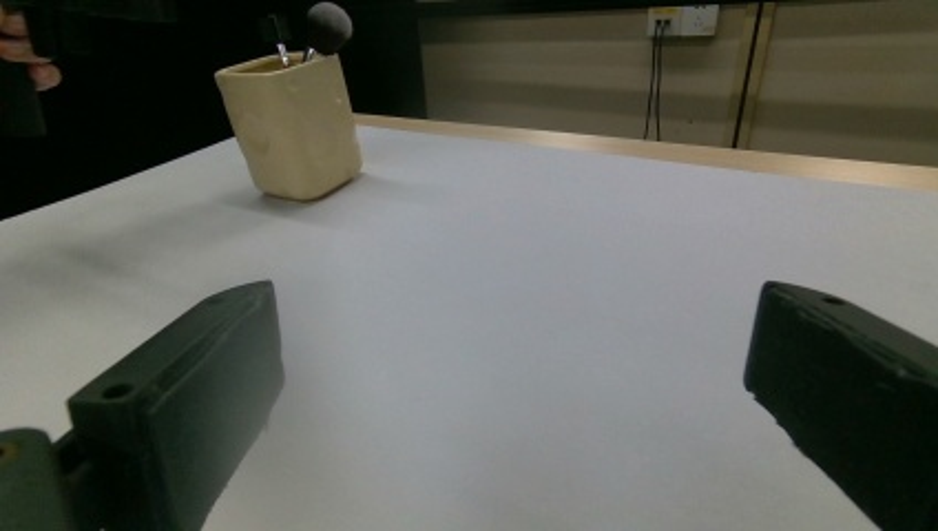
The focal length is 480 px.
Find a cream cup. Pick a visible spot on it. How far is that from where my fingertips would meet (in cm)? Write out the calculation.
Where the fingertips would meet: at (506, 292), depth ≈ 11.2 cm
Cream cup: at (293, 125), depth ≈ 37.8 cm
Forward = object depth - fingertip depth = 37.8 - 11.2 = 26.6 cm
Right of the fingertips ≈ -14.7 cm
Down from the fingertips ≈ -11.6 cm
Total distance = sqrt(forward^2 + right^2 + down^2) = sqrt(26.6^2 + (-14.7)^2 + (-11.6)^2) = 32.5 cm
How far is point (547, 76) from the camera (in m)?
1.493
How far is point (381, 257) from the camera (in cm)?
32.2
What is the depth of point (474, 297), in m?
0.274
